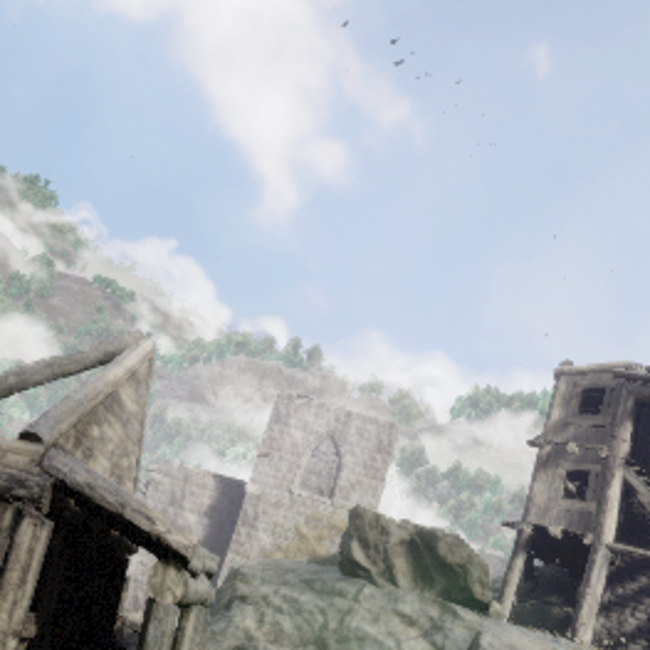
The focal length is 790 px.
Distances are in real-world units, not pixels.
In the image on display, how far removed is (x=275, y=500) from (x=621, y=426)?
16.7 m

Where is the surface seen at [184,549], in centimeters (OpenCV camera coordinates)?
(-191, 302, 1047)

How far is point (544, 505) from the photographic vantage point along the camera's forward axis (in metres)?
25.3

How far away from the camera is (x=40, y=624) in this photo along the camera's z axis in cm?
1199

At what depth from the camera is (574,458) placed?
2566 centimetres

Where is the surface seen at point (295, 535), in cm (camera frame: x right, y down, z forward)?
(-147, 954, 3572)

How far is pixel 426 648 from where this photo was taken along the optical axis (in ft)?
63.0

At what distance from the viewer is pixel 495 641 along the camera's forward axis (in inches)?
736

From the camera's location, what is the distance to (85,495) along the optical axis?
10.6 metres

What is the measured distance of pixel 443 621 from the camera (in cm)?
1959

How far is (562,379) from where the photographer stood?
27.0 meters

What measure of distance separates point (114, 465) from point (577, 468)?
15.5 m

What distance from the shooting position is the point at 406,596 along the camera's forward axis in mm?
20597

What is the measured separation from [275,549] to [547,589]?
43.6 feet

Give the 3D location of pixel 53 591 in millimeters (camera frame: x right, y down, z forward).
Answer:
(-4389, 4296, 12439)

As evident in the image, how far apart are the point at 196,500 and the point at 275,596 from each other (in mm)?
15892
